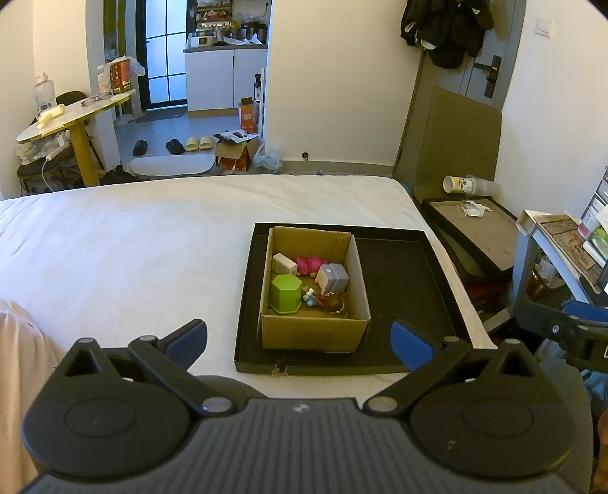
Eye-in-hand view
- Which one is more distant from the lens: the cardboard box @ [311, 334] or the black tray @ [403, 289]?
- The black tray
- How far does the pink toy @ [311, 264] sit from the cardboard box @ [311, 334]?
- 15.9 cm
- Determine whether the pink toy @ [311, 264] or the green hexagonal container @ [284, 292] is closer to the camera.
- The green hexagonal container
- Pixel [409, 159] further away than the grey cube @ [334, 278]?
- Yes
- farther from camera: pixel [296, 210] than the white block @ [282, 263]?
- Yes
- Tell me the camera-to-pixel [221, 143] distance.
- 154.4 cm
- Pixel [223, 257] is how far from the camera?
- 55.7 cm
